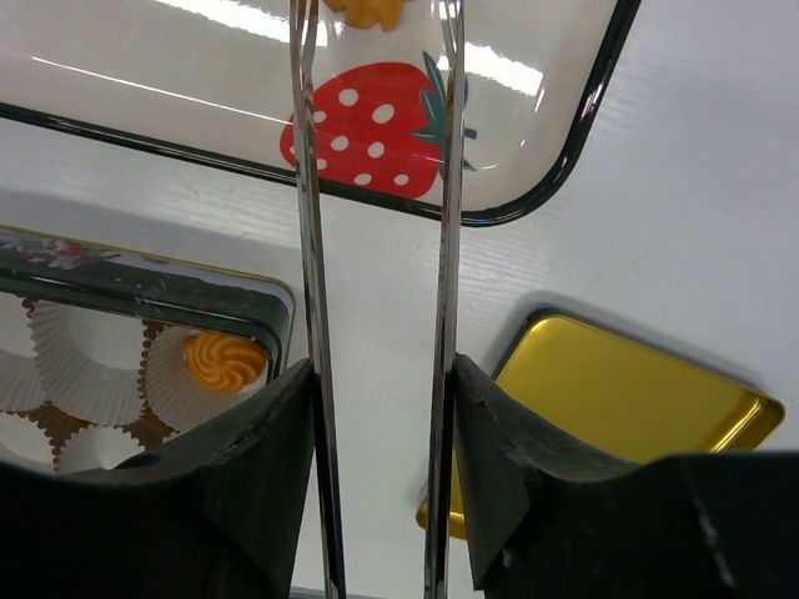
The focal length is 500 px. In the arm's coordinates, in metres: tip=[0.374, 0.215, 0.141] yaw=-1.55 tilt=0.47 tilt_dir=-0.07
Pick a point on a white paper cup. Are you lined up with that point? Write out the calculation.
White paper cup: at (23, 392)
Spot straight below the gripper: (381, 255)
Gap right in the picture ≈ -0.185 m
Gap up in the picture ≈ -0.061 m
Picture right, in the arm's axes = (cos(yaw), sin(yaw)) = (cos(-1.55), sin(-1.55)) = (0.021, -1.000)
Picture up, in the arm's axes = (-sin(yaw), cos(yaw)) = (1.000, 0.021)
Move = gap right × picture right + gap up × picture up = -0.185 × (0.021, -1.000) + (-0.061) × (1.000, 0.021) = (-0.065, 0.184) m
New position = tip + move = (0.374, 0.215) + (-0.065, 0.184) = (0.309, 0.399) m
Distance to move = √((-0.065)² + 0.184²) = 0.195 m
Lined up (within 0.02 m)? 0.195 ≥ 0.02, so no
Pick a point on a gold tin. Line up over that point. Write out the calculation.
Gold tin: at (642, 404)
Spot straight below the gripper: (381, 255)
Gap right in the picture ≈ 0.156 m
Gap up in the picture ≈ -0.099 m
Picture right, in the arm's axes = (cos(yaw), sin(yaw)) = (cos(-1.55), sin(-1.55)) = (0.021, -1.000)
Picture up, in the arm's axes = (-sin(yaw), cos(yaw)) = (1.000, 0.021)
Move = gap right × picture right + gap up × picture up = 0.156 × (0.021, -1.000) + (-0.099) × (1.000, 0.021) = (-0.096, -0.158) m
New position = tip + move = (0.374, 0.215) + (-0.096, -0.158) = (0.278, 0.057) m
Distance to move = √((-0.096)² + (-0.158)²) = 0.185 m
Lined up before the move (within 0.02 m)? 0.185 ≥ 0.02, so no
